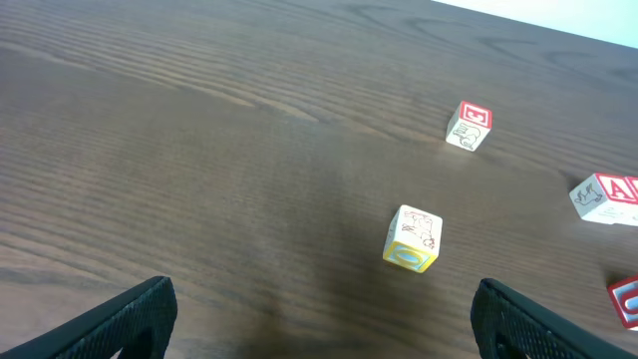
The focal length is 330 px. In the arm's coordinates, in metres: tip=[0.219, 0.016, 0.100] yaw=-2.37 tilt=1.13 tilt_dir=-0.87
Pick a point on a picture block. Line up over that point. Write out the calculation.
Picture block: at (603, 197)
Going straight down, the gripper lands: below the image
Offset right in the image: about 0.248 m
Offset up in the image: about 0.122 m
Image right, in the arm's axes = (cos(yaw), sin(yaw)) = (cos(-2.37), sin(-2.37)) = (-0.717, -0.697)
Image up, in the arm's axes = (-sin(yaw), cos(yaw)) = (0.697, -0.717)
Move = offset right * image right + offset up * image up = 0.248 * (-0.717, -0.697) + 0.122 * (0.697, -0.717) = (-0.093, -0.260) m
New position = tip + move = (0.219, 0.016) + (-0.093, -0.260) = (0.126, -0.244) m
Distance to move = sqrt((-0.093)^2 + (-0.260)^2) = 0.276 m
Lined up to begin with (within 0.02 m)? 0.276 >= 0.02, so no
